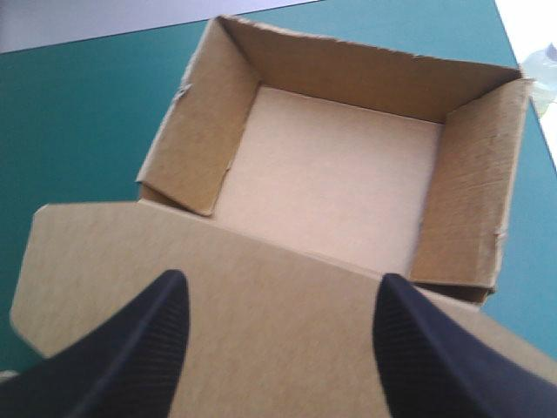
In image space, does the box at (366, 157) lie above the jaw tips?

Yes.

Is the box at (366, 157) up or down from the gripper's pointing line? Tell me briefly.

The gripper should go down.

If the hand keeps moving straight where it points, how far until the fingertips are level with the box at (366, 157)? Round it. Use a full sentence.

The box at (366, 157) lies ahead of the gripper tips, along the gripper axis, by 33 cm.

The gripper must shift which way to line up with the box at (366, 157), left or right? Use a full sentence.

To center on the box at (366, 157), the arm must translate right.

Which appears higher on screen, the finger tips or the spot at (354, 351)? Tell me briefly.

The finger tips are higher in the 2D image.

